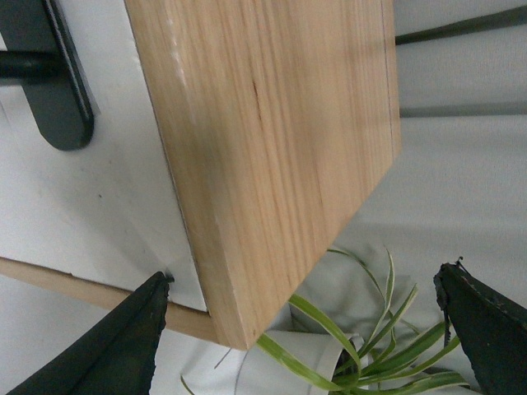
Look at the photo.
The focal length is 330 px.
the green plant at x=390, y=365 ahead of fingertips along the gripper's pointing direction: 0.18 meters.
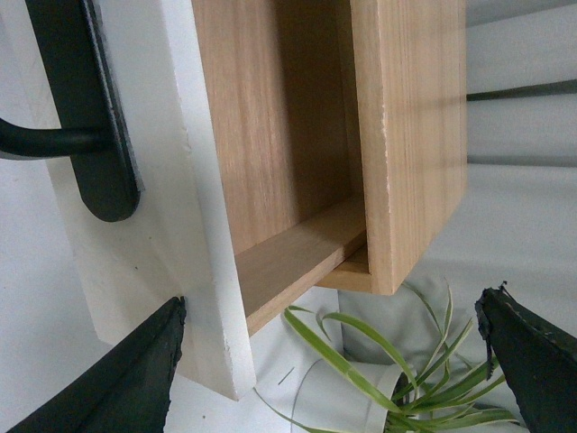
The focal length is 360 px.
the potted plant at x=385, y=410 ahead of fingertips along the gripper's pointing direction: 0.17 meters.
